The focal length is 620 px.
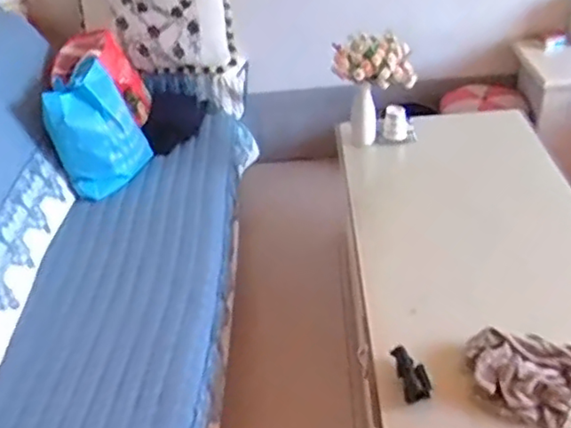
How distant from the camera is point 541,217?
4.562ft

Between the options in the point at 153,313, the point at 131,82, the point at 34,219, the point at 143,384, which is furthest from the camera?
the point at 131,82

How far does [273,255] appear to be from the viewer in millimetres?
1870

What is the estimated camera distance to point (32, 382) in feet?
4.089

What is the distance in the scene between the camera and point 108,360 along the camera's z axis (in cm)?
125.1

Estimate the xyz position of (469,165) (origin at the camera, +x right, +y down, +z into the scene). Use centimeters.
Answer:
(43.3, -11.4, 146.6)

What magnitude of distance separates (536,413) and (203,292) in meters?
0.718

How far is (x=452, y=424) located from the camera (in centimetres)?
102.3

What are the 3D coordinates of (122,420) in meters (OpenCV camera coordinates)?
(-0.298, 0.379, 1.147)

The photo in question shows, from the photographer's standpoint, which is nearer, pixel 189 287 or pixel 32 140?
pixel 189 287

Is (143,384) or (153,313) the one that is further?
(153,313)

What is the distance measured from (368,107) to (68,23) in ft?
3.348

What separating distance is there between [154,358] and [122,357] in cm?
6.4

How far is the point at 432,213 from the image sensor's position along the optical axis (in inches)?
59.71

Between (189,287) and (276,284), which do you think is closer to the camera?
(189,287)

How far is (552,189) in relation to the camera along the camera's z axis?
1.357 meters

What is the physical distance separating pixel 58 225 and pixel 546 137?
4.105ft

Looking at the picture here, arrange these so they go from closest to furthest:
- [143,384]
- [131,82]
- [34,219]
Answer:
[143,384], [34,219], [131,82]

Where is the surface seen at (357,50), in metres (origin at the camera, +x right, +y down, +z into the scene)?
(0.157, -0.357, 1.360)

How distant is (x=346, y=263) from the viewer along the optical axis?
1.556 metres

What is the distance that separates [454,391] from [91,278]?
2.783 feet

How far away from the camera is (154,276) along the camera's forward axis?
1.405 meters

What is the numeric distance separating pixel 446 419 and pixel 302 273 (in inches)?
35.05
